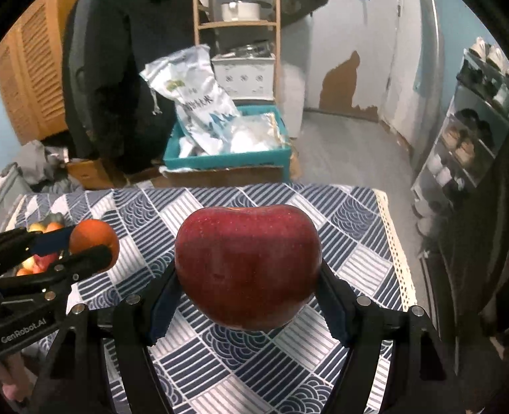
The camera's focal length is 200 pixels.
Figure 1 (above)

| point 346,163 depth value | 108 cm |
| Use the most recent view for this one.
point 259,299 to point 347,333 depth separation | 2 cm |
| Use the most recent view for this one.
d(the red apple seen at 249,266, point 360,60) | 172 cm |
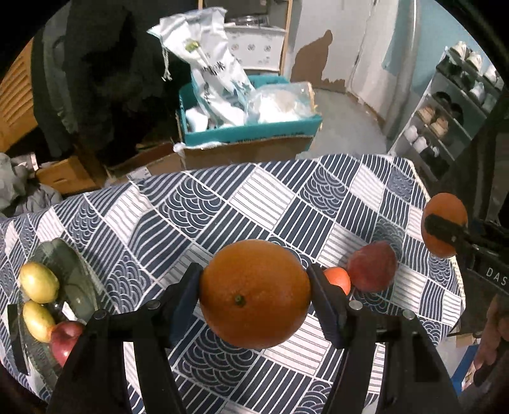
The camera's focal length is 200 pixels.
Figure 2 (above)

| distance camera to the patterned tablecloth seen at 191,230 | 25 cm |
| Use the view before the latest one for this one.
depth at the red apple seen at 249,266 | 8 cm |
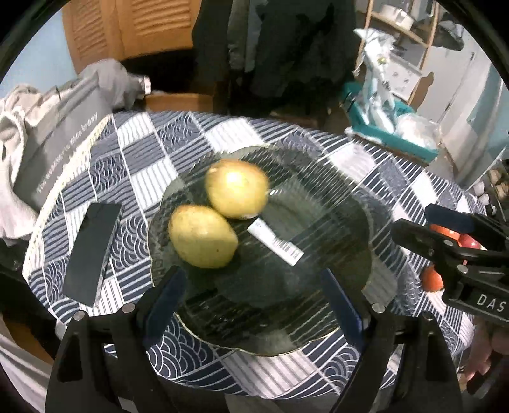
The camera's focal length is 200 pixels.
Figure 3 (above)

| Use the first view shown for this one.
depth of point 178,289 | 9 cm |
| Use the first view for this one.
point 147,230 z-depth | 35 cm |
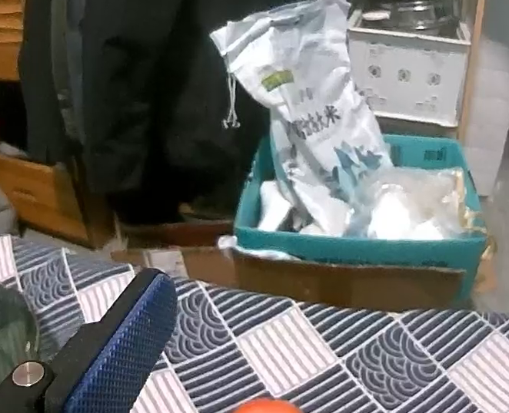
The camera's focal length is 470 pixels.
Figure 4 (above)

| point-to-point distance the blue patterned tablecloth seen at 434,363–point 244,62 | 45 cm |
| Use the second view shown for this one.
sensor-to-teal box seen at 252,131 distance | 41 cm |
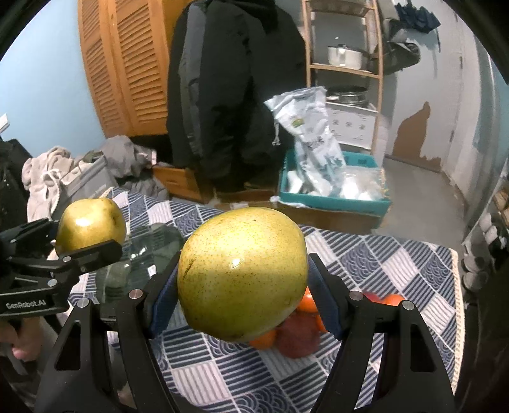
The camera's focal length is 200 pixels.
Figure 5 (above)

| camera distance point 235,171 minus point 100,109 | -13 cm |
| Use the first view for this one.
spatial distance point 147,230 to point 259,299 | 33 cm |
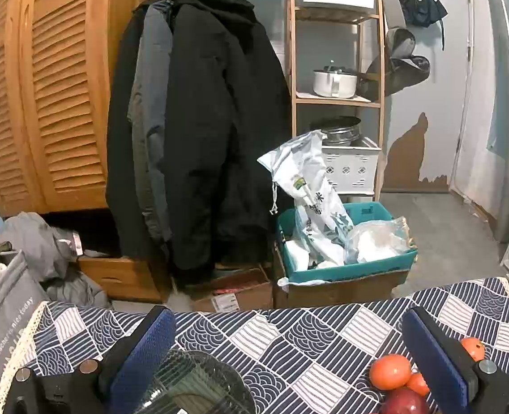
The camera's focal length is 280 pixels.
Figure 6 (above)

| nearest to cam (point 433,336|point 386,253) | point 433,336 |
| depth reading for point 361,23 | 86 cm |
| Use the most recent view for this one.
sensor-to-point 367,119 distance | 106 cm |
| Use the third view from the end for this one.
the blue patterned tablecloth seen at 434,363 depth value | 43 cm |
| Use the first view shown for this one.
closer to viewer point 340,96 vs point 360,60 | point 360,60 |
